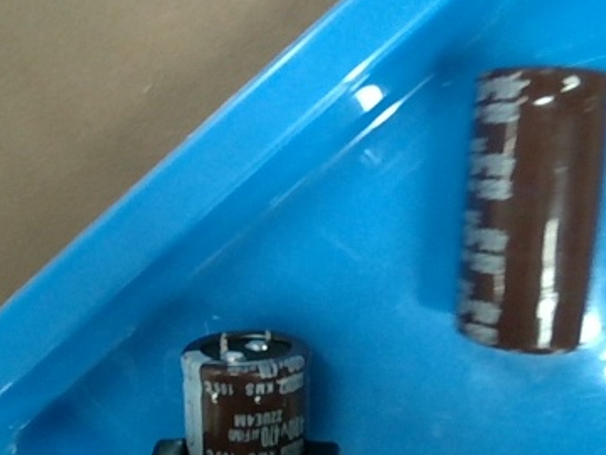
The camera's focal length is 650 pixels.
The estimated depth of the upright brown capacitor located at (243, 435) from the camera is 14 cm.
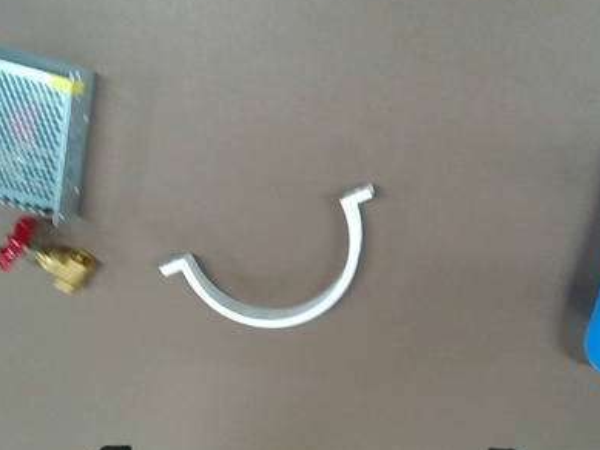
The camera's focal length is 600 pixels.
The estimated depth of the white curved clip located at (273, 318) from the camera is 54 cm.
